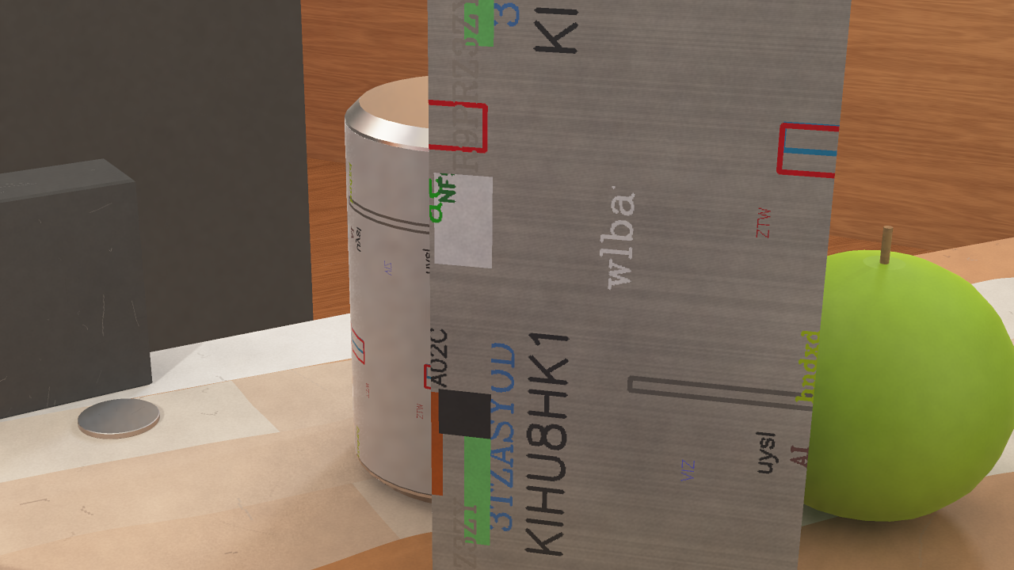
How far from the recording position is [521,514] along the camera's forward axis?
35.5 cm

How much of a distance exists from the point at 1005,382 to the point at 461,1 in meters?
0.179

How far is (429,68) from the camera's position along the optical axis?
0.320 m

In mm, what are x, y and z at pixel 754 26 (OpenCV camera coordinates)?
(51, -53, 302)

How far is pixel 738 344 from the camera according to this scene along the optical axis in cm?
32.7

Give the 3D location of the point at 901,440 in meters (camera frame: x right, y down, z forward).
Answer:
(0.100, 0.040, 0.373)

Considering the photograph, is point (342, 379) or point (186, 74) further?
point (186, 74)

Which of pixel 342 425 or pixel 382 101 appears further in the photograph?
pixel 342 425

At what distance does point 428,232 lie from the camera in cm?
38.3

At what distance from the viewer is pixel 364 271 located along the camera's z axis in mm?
403

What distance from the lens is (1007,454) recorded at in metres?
0.449

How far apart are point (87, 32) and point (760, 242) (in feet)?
1.854

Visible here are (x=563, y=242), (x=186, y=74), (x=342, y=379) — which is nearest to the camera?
(x=563, y=242)

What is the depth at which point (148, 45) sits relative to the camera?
31.88 inches

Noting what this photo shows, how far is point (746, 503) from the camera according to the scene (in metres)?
0.340

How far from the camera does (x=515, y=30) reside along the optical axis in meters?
0.313

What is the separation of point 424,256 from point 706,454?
0.095 meters

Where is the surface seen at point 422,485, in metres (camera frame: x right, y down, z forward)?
(-0.024, 0.056, 0.411)

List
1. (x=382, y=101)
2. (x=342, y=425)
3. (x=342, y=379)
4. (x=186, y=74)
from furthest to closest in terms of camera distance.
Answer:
(x=186, y=74) → (x=342, y=379) → (x=342, y=425) → (x=382, y=101)

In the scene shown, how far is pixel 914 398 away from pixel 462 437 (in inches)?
4.56

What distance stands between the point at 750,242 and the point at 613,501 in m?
0.073

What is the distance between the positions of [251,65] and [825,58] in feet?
1.930
